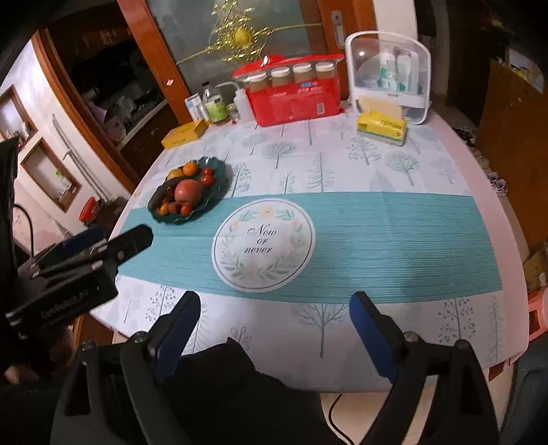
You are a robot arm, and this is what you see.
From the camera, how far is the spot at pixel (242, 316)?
32.5 centimetres
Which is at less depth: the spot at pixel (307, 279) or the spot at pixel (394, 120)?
the spot at pixel (307, 279)
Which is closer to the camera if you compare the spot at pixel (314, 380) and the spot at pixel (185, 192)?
the spot at pixel (314, 380)
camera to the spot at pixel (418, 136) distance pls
46.0 centimetres
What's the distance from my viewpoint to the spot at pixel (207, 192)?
51.0 centimetres
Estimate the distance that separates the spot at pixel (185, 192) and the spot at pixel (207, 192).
7.2 centimetres
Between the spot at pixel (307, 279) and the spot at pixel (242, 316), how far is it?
12.4 centimetres
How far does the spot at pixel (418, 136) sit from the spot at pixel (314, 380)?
65.4 centimetres
